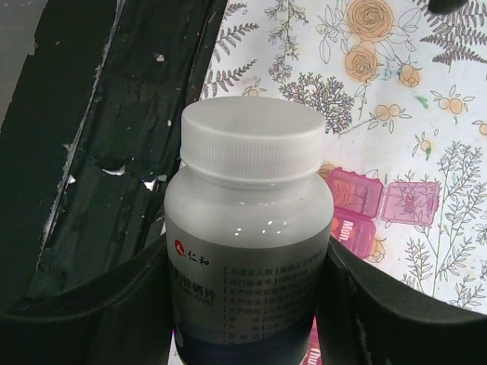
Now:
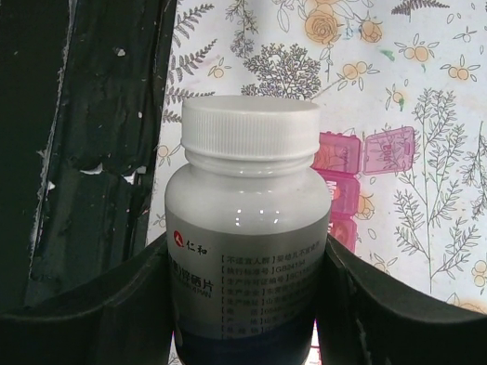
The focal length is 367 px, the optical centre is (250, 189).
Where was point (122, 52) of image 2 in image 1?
[161, 58]
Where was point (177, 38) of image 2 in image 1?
[217, 53]
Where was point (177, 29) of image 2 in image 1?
[218, 43]
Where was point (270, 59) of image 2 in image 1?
[306, 88]
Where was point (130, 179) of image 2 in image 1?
[150, 185]
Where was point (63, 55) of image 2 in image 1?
[103, 52]
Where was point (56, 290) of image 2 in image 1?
[60, 283]
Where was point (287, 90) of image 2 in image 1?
hidden
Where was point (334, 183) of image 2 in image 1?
[350, 223]
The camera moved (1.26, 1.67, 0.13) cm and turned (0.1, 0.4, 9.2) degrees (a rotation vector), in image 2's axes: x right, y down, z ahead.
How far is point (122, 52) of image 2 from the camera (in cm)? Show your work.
In image 1: (161, 58)
Lens distortion: small
With the camera's turn undone = (161, 58) rotated by (-0.1, -0.4, -9.2) degrees = (139, 75)
Parallax in y = 75 − 52 = 23 px
Pixels from centre = 75 − 189 = -114 px
Depth = (focal length × move down − pixels from centre × move ahead) / parallax = (367 × 1.67 − (-114) × 0.13) / 23 = (612.89 − (-14.82)) / 23 = 627.71 / 23 = 27.3 cm
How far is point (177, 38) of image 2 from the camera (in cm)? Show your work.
In image 1: (217, 53)
Lens distortion: small
With the camera's turn undone = (217, 53) rotated by (-0.1, -0.4, -9.2) degrees = (193, 61)
Parallax in y = 61 − 38 = 23 px
Pixels from centre = 61 − 189 = -128 px
Depth = (focal length × move down − pixels from centre × move ahead) / parallax = (367 × 1.67 − (-128) × 0.13) / 23 = (612.89 − (-16.64)) / 23 = 629.53 / 23 = 27.4 cm
